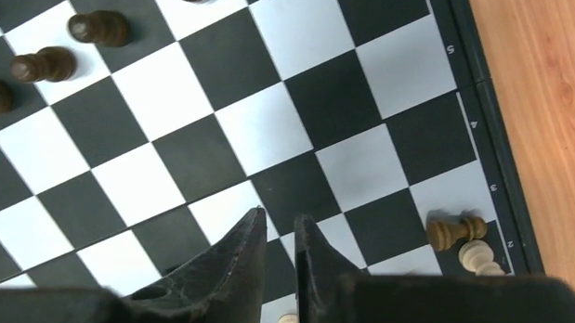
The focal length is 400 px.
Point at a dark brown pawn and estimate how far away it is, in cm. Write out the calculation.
Position in the image: (48, 65)
Endpoints: (10, 65), (76, 63)
Apparent size = √((76 − 10)² + (65 − 63)²) = 66 px
Physical size ≈ 2.7 cm
Depth = focal length × physical size / apparent size = 400 × 2.7 / 66 = 16.4 cm
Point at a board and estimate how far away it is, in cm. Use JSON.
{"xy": [292, 97], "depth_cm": 18.5}
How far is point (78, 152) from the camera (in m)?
0.197
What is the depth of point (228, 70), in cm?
18.2
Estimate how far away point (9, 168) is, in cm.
20.1
